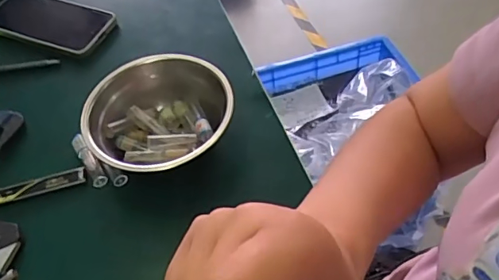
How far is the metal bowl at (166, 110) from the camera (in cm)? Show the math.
Edge pixels: (81, 113), (233, 113)
Physical size ≈ 13.5 cm
Size in pixels = 233 − 81 = 152 px
Focal length ≈ 490 px
Distance from the camera = focal length × physical size / size in pixels = 490 × 13.5 / 152 = 43.5 cm
